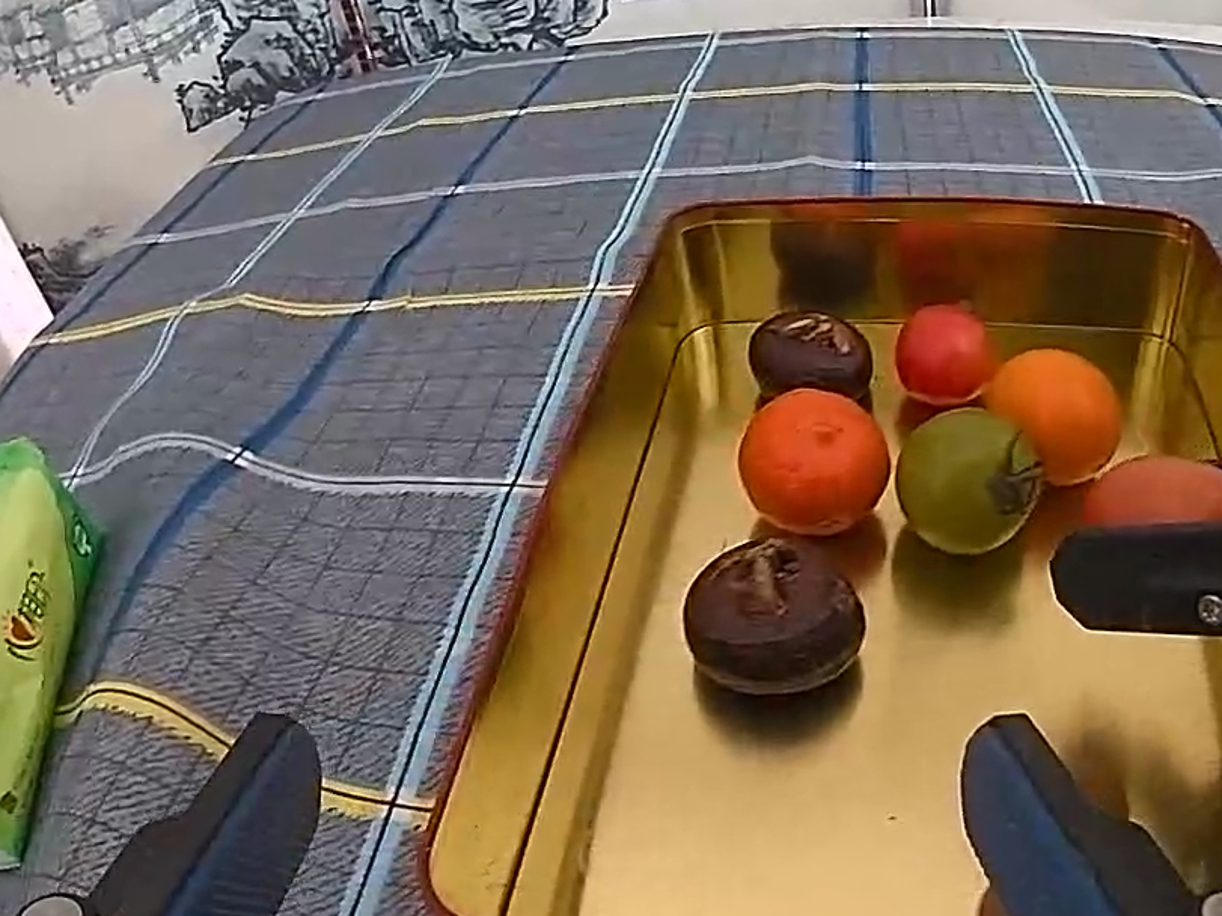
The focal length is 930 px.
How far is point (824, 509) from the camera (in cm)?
22.9
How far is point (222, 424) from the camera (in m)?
0.331
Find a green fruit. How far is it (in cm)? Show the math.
Position in the image: (968, 475)
Edge pixels: (941, 414), (994, 547)
Apparent span = √((994 − 941)² + (547 − 414)²) = 143 px
Actual span ≈ 3.5 cm
Distance from the camera = focal length × actual span / apparent span = 930 × 3.5 / 143 = 22.8 cm
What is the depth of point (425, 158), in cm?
50.9
